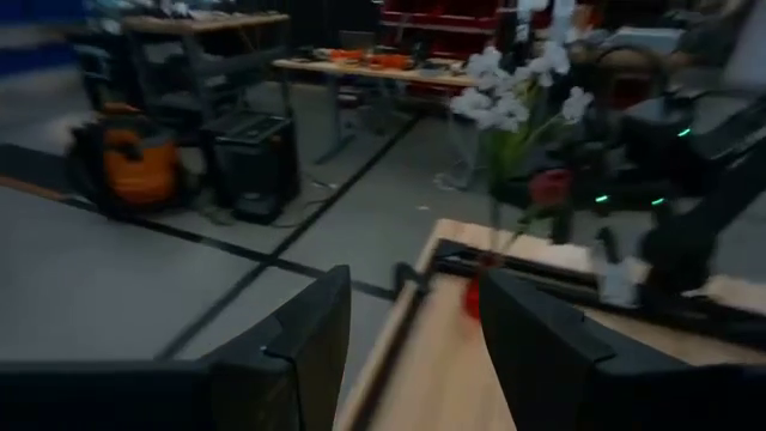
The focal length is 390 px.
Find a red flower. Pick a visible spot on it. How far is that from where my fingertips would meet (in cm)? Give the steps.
Where the fingertips would meet: pixel (421, 287), depth ~ 11.0 cm
Red flower: pixel (552, 199), depth ~ 45.5 cm
Forward = object depth - fingertip depth = 45.5 - 11.0 = 34.5 cm
Right of the fingertips ~ 18.6 cm
Down from the fingertips ~ -4.3 cm
Distance = sqrt(forward**2 + right**2 + down**2) = sqrt(34.5**2 + 18.6**2 + (-4.3)**2) = 39.4 cm
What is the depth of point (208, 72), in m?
3.319
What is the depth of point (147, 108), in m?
3.516
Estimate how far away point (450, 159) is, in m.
3.460
